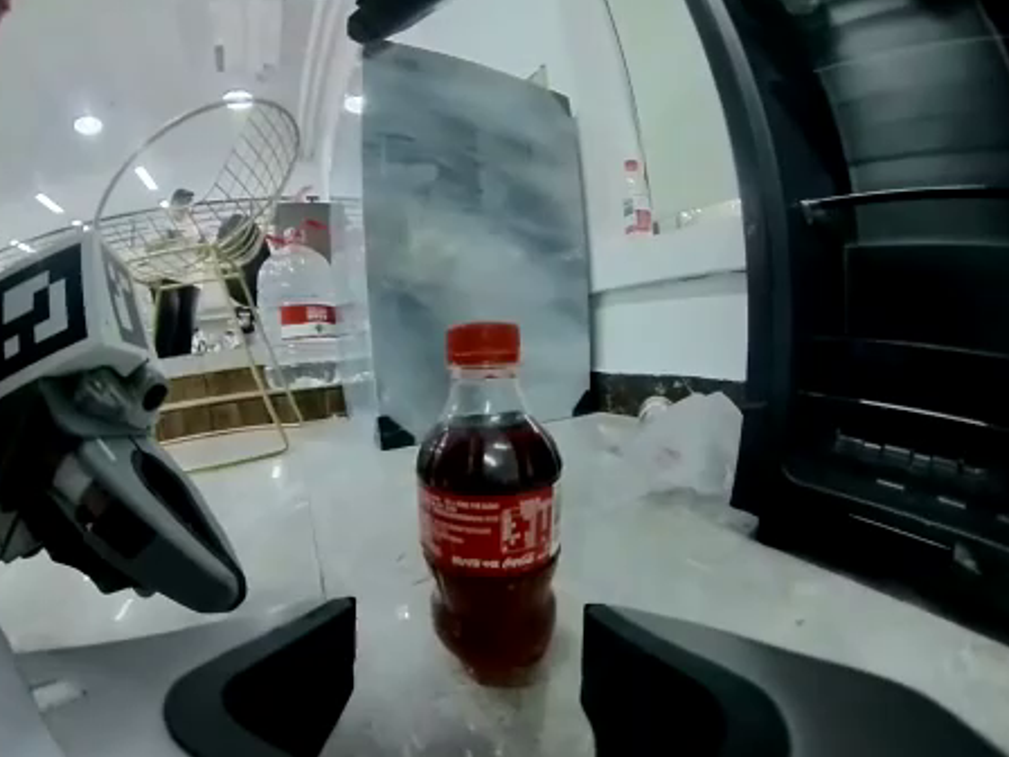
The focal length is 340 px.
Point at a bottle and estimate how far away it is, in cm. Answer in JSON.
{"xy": [487, 465], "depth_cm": 11.9}
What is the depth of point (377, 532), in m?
0.308
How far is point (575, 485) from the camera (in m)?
0.382
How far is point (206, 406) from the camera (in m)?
0.914
